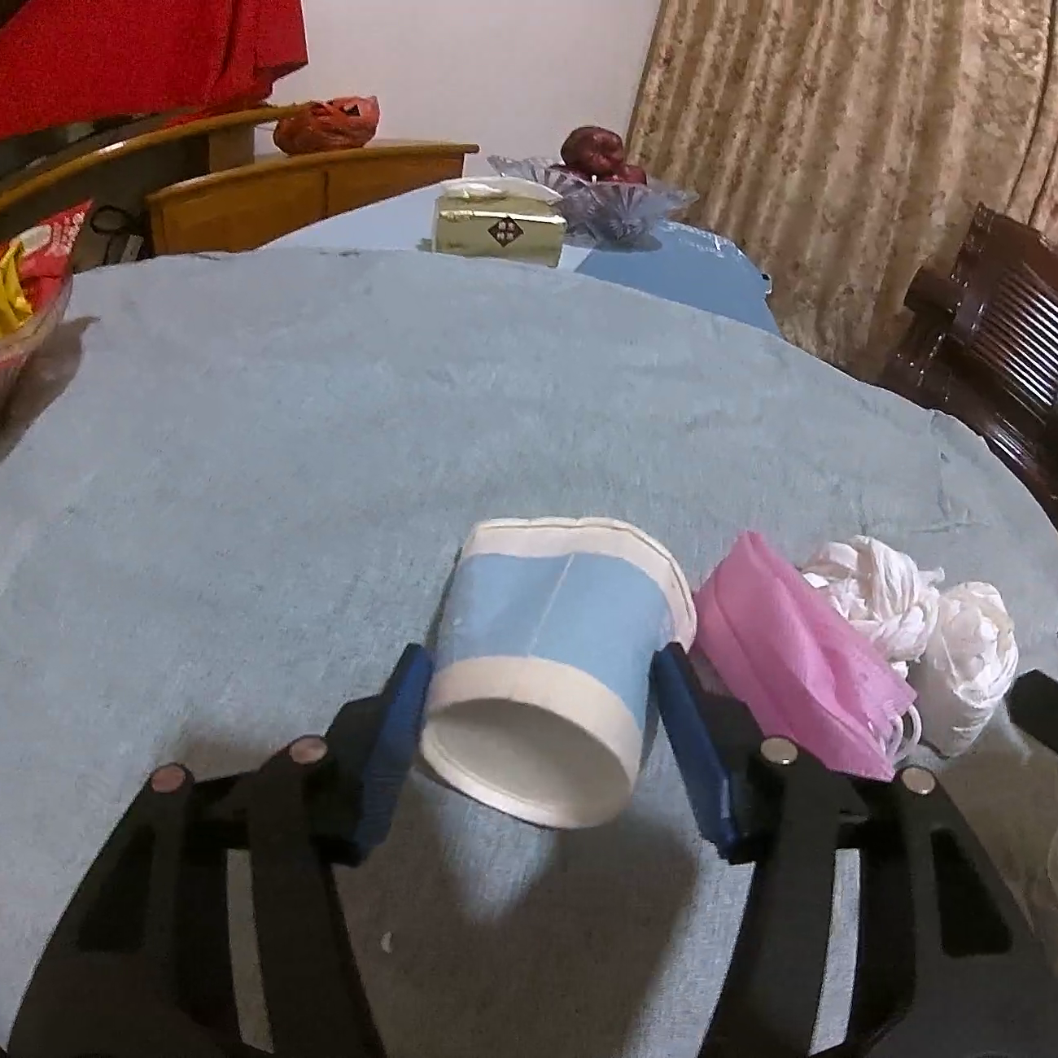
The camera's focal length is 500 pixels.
Operator: If a gripper meant to grasp the leftmost of the pink face mask or the blue-and-white paper cup in the image slipped onto the other one, which did it end up grasping? Answer in JSON.
Robot: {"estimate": "the pink face mask"}
Operator: Which side of the blue-and-white paper cup would I tap, left or right as seen in the image, to move it farther from the pink face mask? Answer in JSON.
Robot: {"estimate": "right"}
